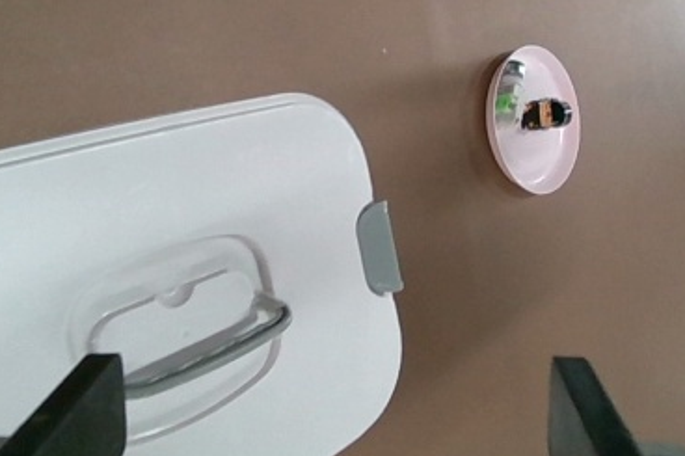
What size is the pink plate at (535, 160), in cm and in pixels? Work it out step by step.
Actual size ≈ 18.0 cm
Edge pixels: (533, 47), (533, 192)
Apparent size = 192 - 47 = 145 px
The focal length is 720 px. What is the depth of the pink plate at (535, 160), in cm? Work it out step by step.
Distance = focal length · actual size / apparent size = 720 · 18.0 / 145 = 89.4 cm
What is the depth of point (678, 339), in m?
1.14
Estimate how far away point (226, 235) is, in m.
0.42
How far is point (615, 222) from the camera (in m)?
1.03
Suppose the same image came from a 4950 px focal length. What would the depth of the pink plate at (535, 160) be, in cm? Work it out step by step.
Distance = focal length · actual size / apparent size = 4950 · 18.0 / 145 = 614.5 cm
